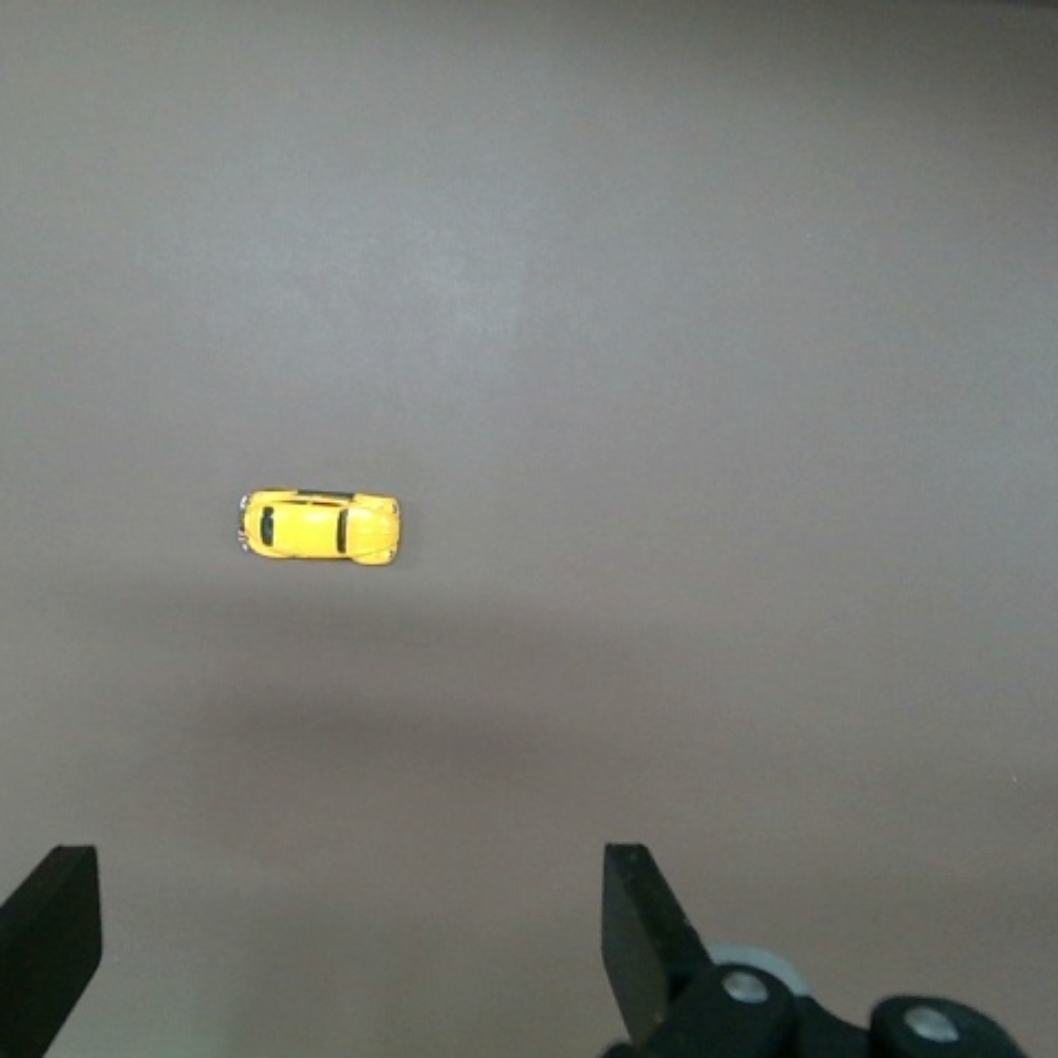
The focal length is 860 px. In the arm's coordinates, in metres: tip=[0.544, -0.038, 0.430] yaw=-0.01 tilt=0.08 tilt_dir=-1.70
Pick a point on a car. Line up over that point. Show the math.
Car: at (320, 530)
Where the gripper would land: (399, 523)
Error right in the image ≈ -0.051 m
Error up in the image ≈ 0.001 m
Image right, in the arm's axes = (cos(yaw), sin(yaw)) = (cos(-0.01), sin(-0.01)) = (1.000, -0.010)
Image up, in the arm's axes = (-sin(yaw), cos(yaw)) = (0.010, 1.000)
Move = error right × image right + error up × image up = -0.051 × (1.000, -0.010) + 0.001 × (0.010, 1.000) = (-0.051, 0.002) m
Target = tip + move = (0.544, -0.038) + (-0.051, 0.002) = (0.493, -0.036) m
Distance to move = √((-0.051)² + 0.002²) = 0.051 m
Lined up to begin with (within 0.02 m)? 0.051 ≥ 0.02, so no
